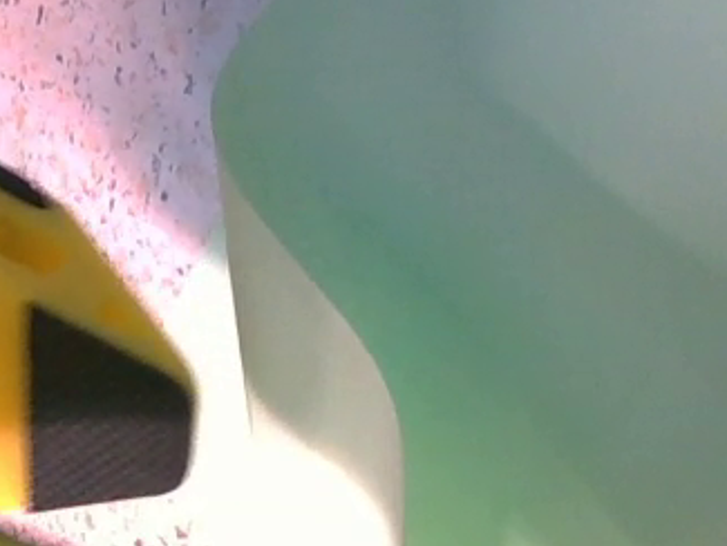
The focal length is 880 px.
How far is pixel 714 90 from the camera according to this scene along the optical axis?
0.091 m

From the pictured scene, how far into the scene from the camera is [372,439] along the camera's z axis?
127mm

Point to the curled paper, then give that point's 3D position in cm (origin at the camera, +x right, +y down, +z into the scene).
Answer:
[678,184], at (3.4, -0.9, 9.4)

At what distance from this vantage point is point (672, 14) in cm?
9.4

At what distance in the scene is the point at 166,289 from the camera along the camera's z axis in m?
0.168

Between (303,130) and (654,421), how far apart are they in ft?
0.225

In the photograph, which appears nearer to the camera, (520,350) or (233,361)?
(520,350)

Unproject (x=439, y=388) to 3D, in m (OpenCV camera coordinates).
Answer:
(0.010, 0.016, 0.118)

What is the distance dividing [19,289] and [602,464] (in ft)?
0.229

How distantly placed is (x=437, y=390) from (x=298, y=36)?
58mm

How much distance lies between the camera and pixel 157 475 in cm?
10.5

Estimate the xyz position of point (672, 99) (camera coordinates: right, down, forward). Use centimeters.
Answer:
(3.3, -1.9, 9.4)

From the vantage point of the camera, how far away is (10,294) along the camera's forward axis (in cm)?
9.6

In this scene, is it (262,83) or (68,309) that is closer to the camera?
(68,309)

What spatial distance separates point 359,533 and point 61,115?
116 millimetres

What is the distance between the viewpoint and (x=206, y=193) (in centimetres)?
15.6

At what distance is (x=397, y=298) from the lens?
0.123m

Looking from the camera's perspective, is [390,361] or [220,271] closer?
[390,361]
